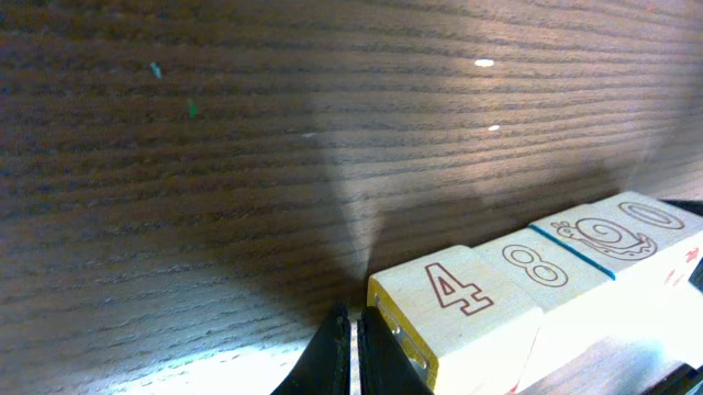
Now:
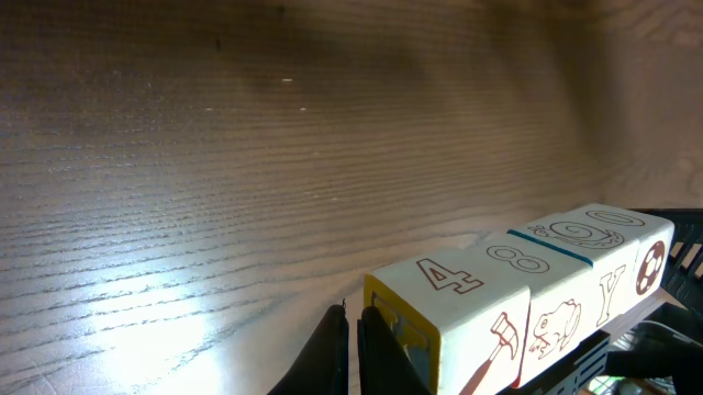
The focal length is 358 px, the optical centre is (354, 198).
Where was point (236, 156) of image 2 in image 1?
[350, 229]
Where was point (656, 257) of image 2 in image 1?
moved
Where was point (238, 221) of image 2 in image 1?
hidden
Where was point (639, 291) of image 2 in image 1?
moved
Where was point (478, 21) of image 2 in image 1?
out of view
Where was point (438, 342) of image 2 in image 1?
moved
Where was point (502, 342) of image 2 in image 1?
moved
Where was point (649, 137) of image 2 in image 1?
out of view
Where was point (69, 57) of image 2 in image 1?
out of view
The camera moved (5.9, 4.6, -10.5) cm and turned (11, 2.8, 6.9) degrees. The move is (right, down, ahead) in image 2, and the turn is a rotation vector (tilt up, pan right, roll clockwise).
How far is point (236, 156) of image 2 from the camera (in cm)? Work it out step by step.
Same point in image 1: (350, 229)
Lens distortion: small
Corrected for the turn = (350, 229) rotated by (-11, -2.8, -6.9) degrees = (340, 302)
Disparity in y = 302 − 156 = 146 px
Pixels from centre = 302 − 198 = 104 px
Depth = (focal length × move down − pixels from centre × move ahead) ÷ disparity = (358 × 4.6 − 104 × (-10.5)) ÷ 146 = (1646.8 − (-1092)) ÷ 146 = 2738.8 ÷ 146 = 18.8 cm
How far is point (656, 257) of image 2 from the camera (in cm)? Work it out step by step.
Same point in image 1: it moved, so can't triangulate
Depth by eye ≈ 12.5 cm
